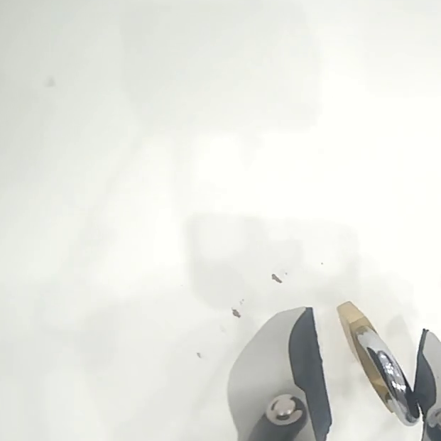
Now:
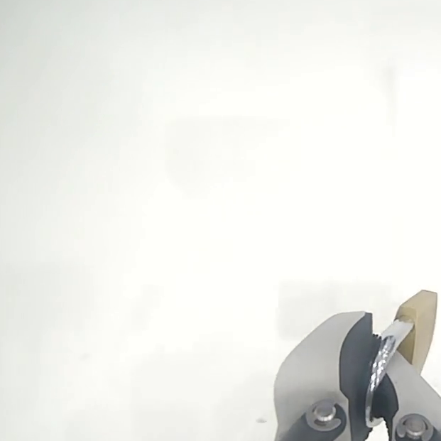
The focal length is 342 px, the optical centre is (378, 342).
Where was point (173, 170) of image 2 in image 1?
out of view
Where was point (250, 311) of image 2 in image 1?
[320, 116]
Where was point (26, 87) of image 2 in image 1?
out of view
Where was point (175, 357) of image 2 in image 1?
[189, 135]
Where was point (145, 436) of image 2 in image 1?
[104, 235]
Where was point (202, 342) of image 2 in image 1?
[238, 130]
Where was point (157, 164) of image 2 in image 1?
out of view
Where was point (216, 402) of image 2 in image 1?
[228, 225]
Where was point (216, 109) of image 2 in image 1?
out of view
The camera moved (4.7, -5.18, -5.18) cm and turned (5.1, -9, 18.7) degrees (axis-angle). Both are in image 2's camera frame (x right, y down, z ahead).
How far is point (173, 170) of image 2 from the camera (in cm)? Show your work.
Same point in image 1: out of view, so can't triangulate
Depth ≈ 18.2 cm
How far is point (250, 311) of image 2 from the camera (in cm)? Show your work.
Same point in image 1: (320, 116)
Lens distortion: too large to triangulate
Depth ≈ 19.7 cm
